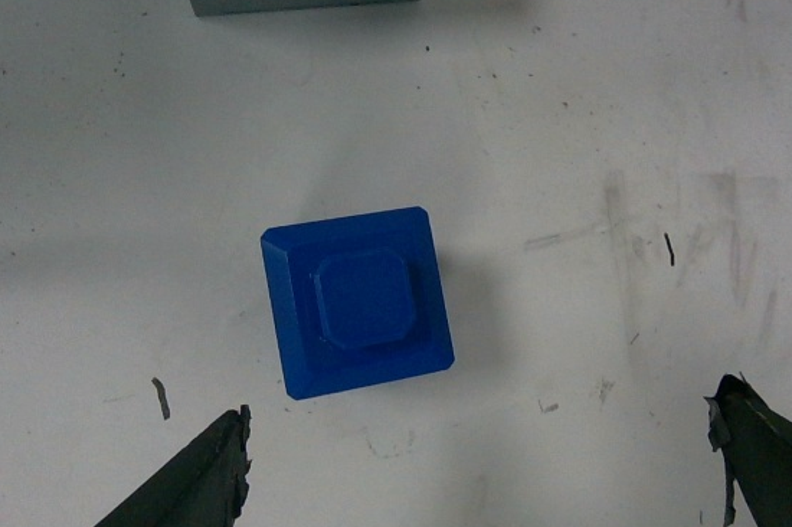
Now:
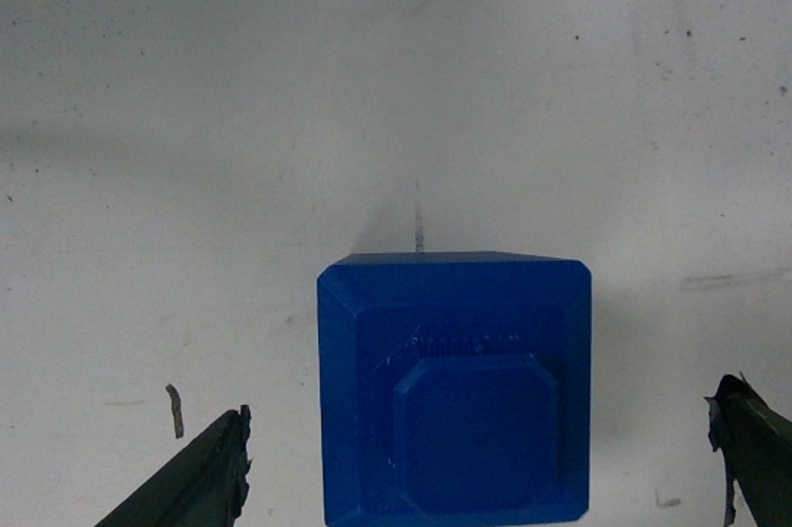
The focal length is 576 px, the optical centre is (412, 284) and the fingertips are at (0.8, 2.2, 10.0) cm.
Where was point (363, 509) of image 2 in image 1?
[310, 372]
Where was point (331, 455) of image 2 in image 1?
[284, 342]
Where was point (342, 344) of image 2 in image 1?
[283, 276]
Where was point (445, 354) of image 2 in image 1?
[341, 253]
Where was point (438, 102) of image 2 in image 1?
[329, 142]
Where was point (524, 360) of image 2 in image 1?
[384, 248]
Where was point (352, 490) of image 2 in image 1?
[300, 362]
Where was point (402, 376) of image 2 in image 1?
[317, 268]
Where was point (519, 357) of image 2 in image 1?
[381, 248]
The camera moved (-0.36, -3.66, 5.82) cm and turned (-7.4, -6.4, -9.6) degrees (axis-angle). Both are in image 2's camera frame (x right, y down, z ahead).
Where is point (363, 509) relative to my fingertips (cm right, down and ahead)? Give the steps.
In image 1: (310, 372)
Lens distortion: small
Without the rotation = (310, 372) rotated by (7.4, 6.4, 9.6) degrees = (369, 284)
Shift in y = 284 - 509 = -225 px
Pixels from centre = 284 - 284 = 0 px
Depth = (focal length * move down - pixels from centre * move ahead) / shift = (576 * (-3.66) - 0 * 5.82) / (-225) = (-2108.16 - 0) / (-225) = -2108.16 / (-225) = 9.4 cm
Right of the camera = (x - centre x) * depth / focal length = (363 - 412) * 9.4 / 576 = -0.8 cm
Down from the camera = (y - centre y) * depth / focal length = (509 - 284) * 9.4 / 576 = 3.7 cm
Offset = (right, down, depth) - fingertips = (-0.8, 3.7, 9.4) - (0.8, 2.2, 10.0) = (-1.6, 1.5, -0.6) cm
Between the fingers? yes
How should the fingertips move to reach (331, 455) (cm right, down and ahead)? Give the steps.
In image 1: (284, 342)
Lens distortion: small
Without the rotation = (284, 342) rotated by (7.4, 6.4, 9.6) degrees = (349, 251)
Shift in y = 251 - 455 = -204 px
Pixels from centre = 251 - 284 = -33 px
Depth = (focal length * move down - pixels from centre * move ahead) / shift = (576 * (-3.66) - (-33) * 5.82) / (-204) = (-2108.16 - (-192.06)) / (-204) = -1916.1 / (-204) = 9.4 cm
Right of the camera = (x - centre x) * depth / focal length = (331 - 412) * 9.4 / 576 = -1.3 cm
Down from the camera = (y - centre y) * depth / focal length = (455 - 284) * 9.4 / 576 = 2.8 cm
Offset = (right, down, depth) - fingertips = (-1.3, 2.8, 9.4) - (0.8, 2.2, 10.0) = (-2.1, 0.6, -0.6) cm
Between the fingers? maybe
